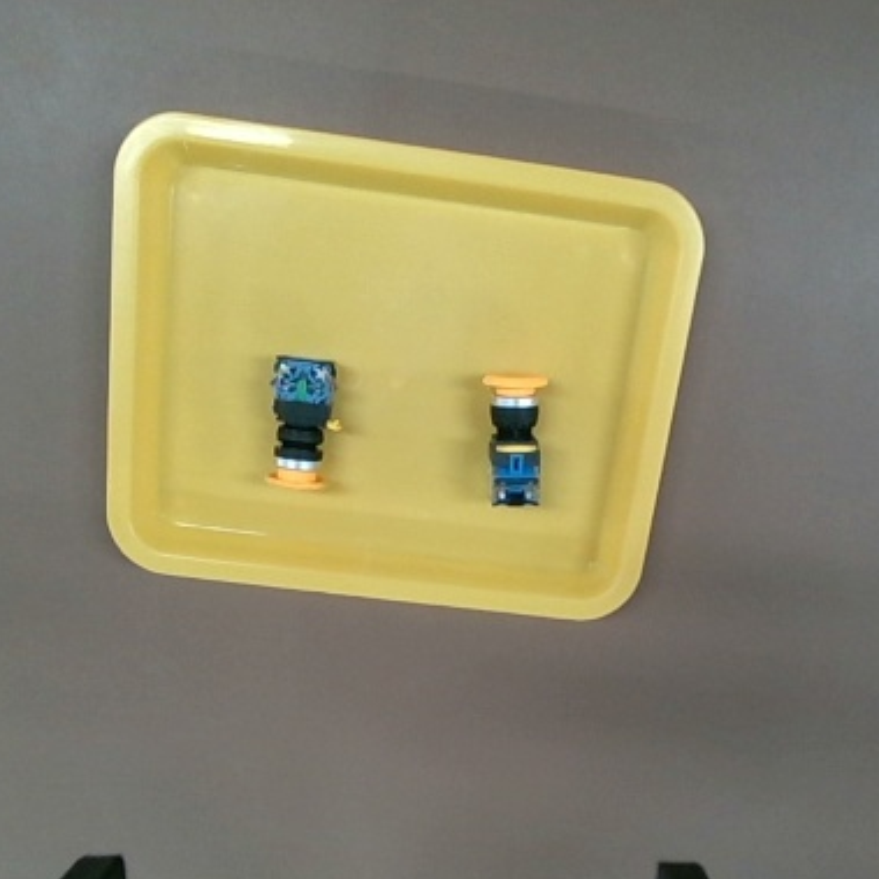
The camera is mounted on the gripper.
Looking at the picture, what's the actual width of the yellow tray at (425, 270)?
Approximately 33.1 centimeters.

